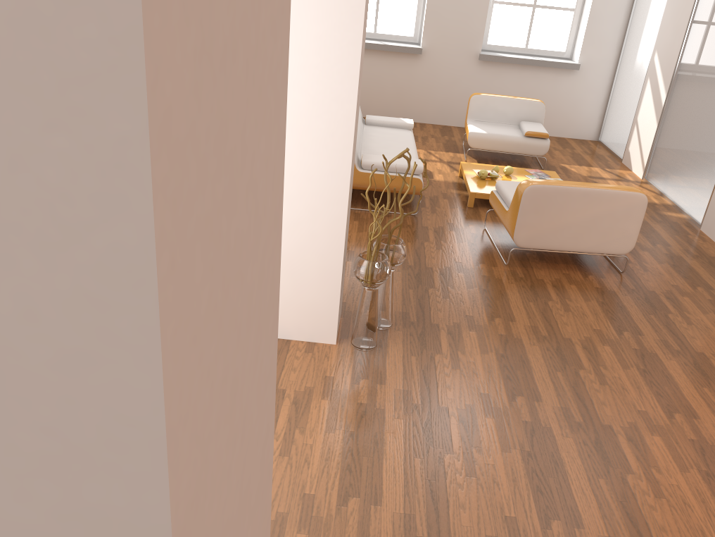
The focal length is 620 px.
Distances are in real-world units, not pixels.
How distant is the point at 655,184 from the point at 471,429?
16.6ft

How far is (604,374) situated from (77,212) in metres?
3.48

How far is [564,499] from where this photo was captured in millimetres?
2577

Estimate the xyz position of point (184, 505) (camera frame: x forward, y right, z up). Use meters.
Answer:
(0.52, -0.14, -0.20)

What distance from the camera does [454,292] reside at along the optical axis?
4.17 metres

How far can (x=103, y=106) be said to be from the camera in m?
0.35

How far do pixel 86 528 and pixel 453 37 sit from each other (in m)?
8.62

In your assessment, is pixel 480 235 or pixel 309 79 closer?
pixel 309 79

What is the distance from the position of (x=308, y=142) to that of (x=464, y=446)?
159 centimetres

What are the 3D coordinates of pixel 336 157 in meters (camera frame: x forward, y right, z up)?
(3.02, -0.10, 0.54)

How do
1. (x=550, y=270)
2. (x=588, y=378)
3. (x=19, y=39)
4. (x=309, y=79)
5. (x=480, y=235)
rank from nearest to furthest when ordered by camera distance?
1. (x=19, y=39)
2. (x=309, y=79)
3. (x=588, y=378)
4. (x=550, y=270)
5. (x=480, y=235)

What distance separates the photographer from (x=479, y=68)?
847cm

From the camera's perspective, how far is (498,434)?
2.91 metres

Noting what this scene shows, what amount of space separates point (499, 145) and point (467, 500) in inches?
204

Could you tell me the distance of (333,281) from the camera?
130 inches

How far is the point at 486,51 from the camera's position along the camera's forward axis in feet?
28.3

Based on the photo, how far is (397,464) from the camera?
268cm

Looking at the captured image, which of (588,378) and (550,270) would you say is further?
(550,270)

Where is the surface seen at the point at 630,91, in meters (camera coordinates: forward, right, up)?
(7.82, 3.42, 2.21)

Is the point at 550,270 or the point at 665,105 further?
the point at 665,105

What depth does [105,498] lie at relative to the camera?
477 millimetres

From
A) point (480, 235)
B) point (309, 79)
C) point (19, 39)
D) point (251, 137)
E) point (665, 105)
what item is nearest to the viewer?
point (19, 39)

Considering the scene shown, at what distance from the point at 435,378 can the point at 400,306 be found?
0.77 metres
